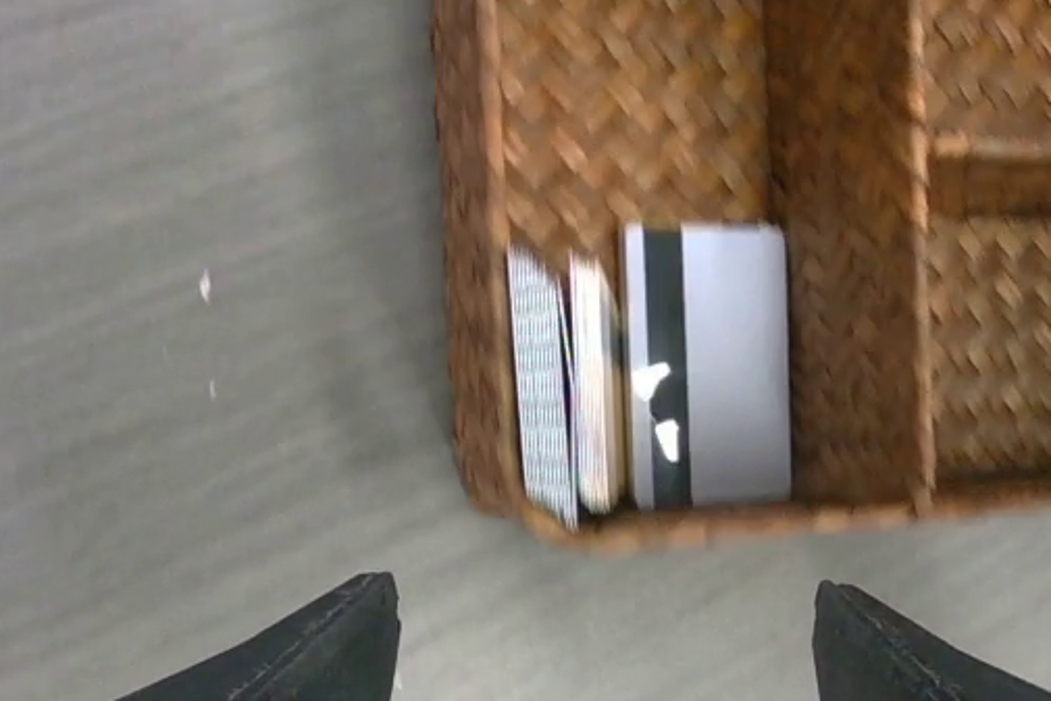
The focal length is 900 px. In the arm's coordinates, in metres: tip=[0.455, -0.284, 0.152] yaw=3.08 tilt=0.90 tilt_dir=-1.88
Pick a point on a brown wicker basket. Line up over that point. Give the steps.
Brown wicker basket: pixel (1037, 157)
Where the gripper would land: (476, 543)
Offset right in the image ≈ 0.139 m
Offset up in the image ≈ 0.107 m
Image right, in the arm's axes = (cos(yaw), sin(yaw)) = (cos(3.08), sin(3.08)) = (-0.998, 0.062)
Image up, in the arm's axes = (-sin(yaw), cos(yaw)) = (-0.062, -0.998)
Move = offset right × image right + offset up × image up = 0.139 × (-0.998, 0.062) + 0.107 × (-0.062, -0.998) = (-0.145, -0.098) m
New position = tip + move = (0.455, -0.284) + (-0.145, -0.098) = (0.310, -0.382) m
Length of the move = √((-0.145)² + (-0.098)²) = 0.175 m
Already lined up (within 0.02 m)? 0.175 ≥ 0.02, so no
